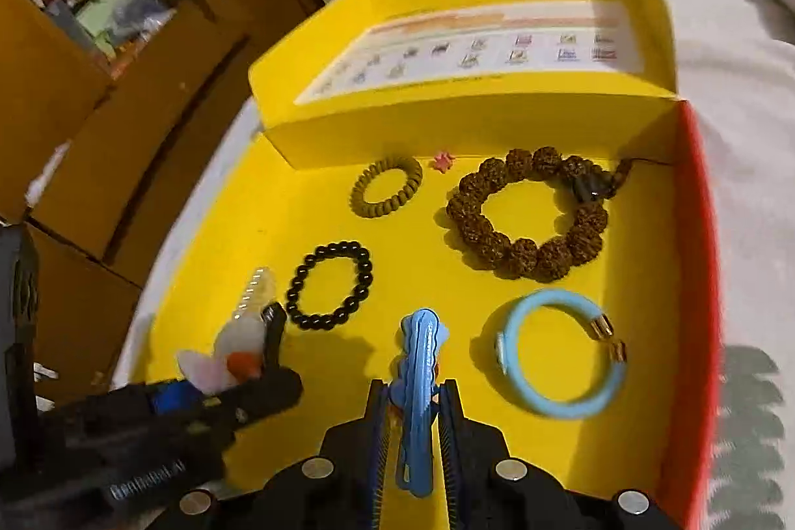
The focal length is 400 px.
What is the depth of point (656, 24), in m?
0.192
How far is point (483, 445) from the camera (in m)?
0.086
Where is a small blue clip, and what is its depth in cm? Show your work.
Position in the image: (413, 390)
Edges: (405, 490), (424, 308)
Apparent span = √((424 - 405)² + (490 - 308)²) = 183 px
Actual span ≈ 6.0 cm
Distance = focal length · actual span / apparent span = 400 · 6.0 / 183 = 13.1 cm
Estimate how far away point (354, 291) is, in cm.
24.5
